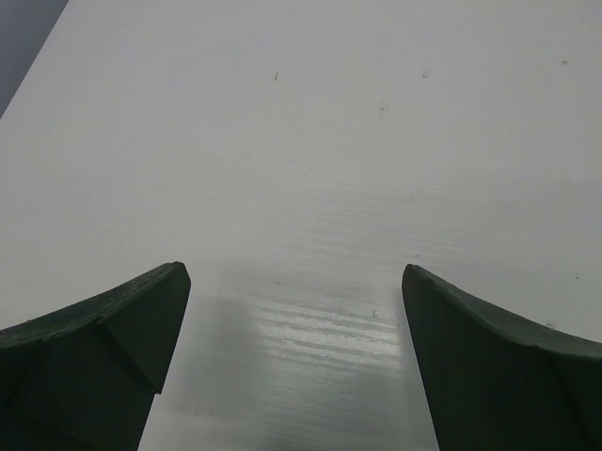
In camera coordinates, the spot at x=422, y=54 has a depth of 8.9 in.
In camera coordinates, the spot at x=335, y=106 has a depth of 8.7 in.
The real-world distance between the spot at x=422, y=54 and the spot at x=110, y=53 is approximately 9.0 in.
